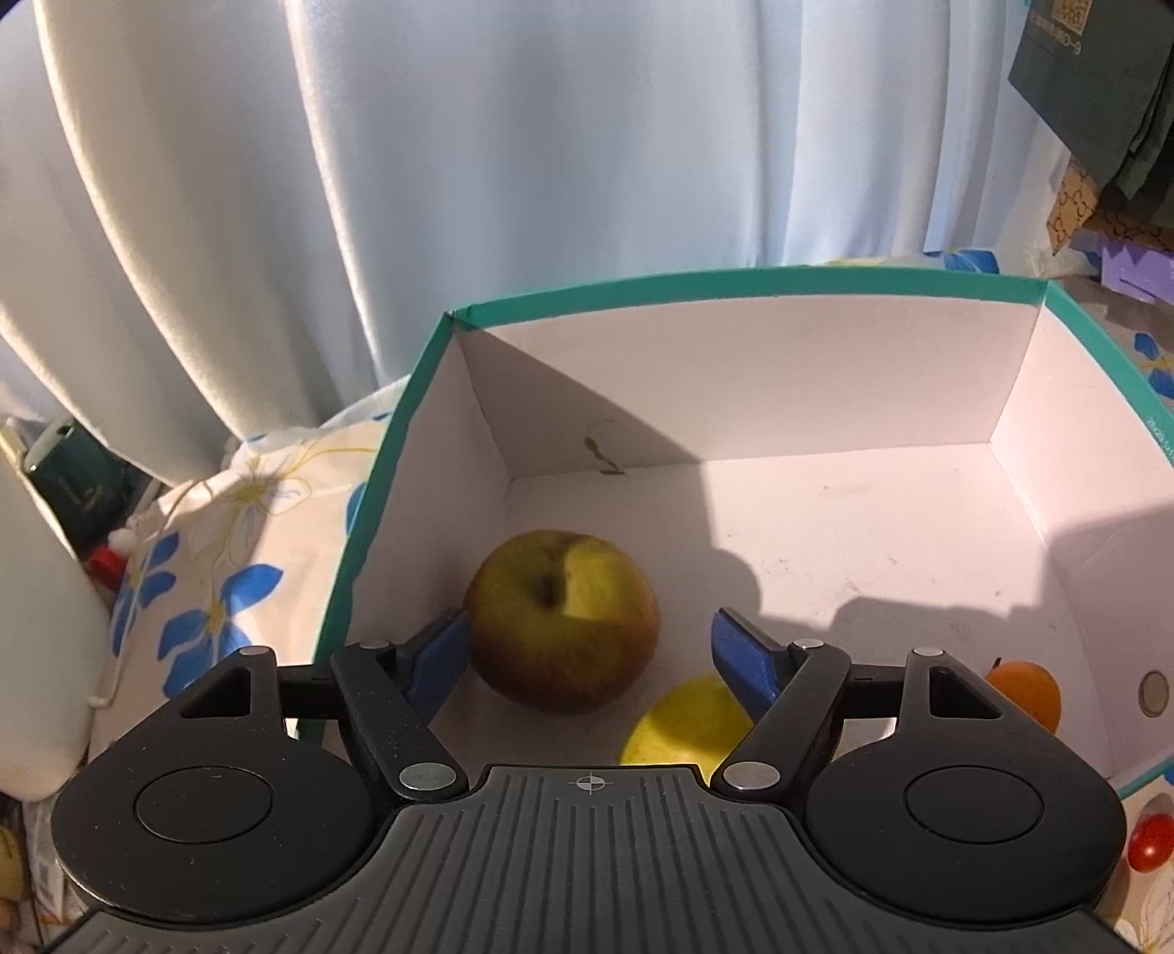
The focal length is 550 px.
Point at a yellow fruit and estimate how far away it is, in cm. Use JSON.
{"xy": [564, 617], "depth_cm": 17.0}
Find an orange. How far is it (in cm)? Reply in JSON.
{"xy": [1025, 684], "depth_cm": 13.4}
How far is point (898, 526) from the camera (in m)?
0.230
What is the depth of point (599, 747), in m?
0.190
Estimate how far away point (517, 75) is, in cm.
26.3
